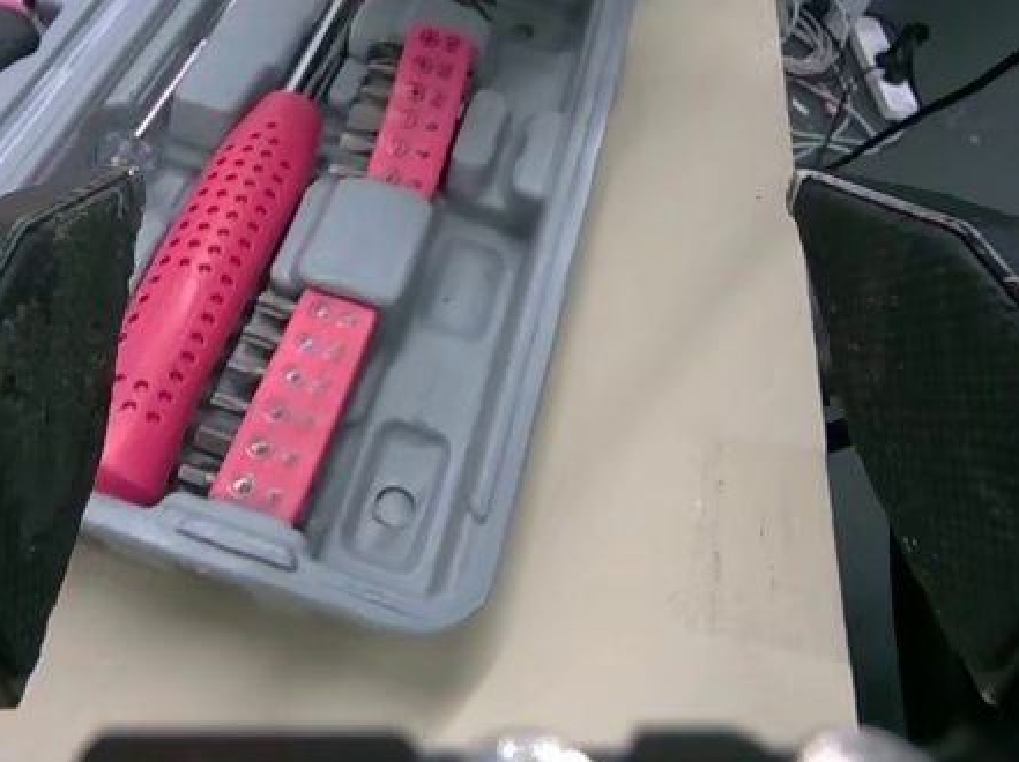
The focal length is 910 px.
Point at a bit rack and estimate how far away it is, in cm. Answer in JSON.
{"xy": [289, 400], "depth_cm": 17.0}
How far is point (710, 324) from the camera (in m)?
0.222
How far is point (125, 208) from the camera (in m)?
0.095
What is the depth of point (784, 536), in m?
0.188
